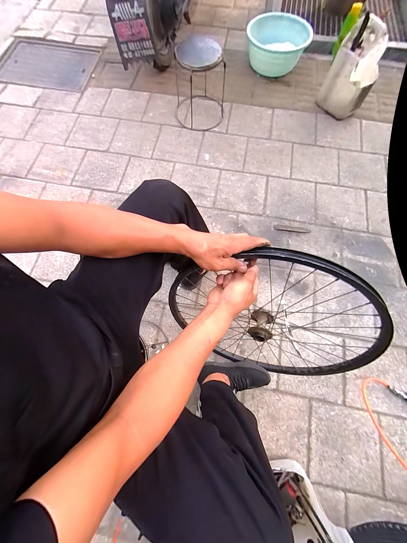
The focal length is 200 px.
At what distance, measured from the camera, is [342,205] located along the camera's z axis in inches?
38.37

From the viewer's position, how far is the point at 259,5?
59.35 inches

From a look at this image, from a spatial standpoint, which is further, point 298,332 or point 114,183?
point 114,183

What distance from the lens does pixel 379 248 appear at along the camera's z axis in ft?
2.977

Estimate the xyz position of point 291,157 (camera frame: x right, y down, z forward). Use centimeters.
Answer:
(45.7, -59.3, 104.8)

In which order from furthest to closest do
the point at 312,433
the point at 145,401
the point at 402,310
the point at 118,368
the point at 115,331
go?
the point at 402,310 > the point at 312,433 > the point at 115,331 > the point at 118,368 > the point at 145,401

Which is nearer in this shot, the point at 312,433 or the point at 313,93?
the point at 312,433

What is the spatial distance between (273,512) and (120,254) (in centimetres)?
50.1

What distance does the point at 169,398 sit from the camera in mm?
296

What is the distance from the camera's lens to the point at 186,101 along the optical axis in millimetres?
1181

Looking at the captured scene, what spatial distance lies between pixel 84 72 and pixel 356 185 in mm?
1693

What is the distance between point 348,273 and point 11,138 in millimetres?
1648

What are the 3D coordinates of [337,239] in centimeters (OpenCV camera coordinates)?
(62.2, -14.7, 93.2)

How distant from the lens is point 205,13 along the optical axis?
4.841 ft

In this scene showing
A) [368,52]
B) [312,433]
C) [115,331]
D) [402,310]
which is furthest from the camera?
[368,52]

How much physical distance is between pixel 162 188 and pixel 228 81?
1.226 metres

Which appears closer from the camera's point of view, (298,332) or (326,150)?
(298,332)

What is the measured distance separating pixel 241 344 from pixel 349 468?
523 mm

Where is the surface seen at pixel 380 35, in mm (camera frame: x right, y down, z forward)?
(771, -1030, 874)

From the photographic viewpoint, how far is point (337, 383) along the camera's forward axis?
76.2 cm

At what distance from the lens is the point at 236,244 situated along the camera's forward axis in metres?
0.378

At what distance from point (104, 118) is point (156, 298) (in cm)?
107.3

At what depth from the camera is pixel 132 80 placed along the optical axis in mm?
1213
